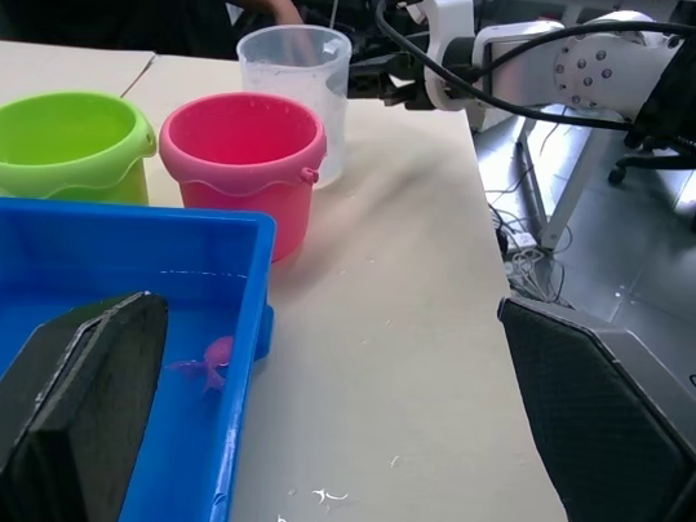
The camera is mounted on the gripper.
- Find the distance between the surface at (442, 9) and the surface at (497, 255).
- 7.5 inches
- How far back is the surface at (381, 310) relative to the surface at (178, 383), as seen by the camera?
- 2.8 inches
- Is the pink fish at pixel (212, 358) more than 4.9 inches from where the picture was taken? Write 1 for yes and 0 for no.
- 1
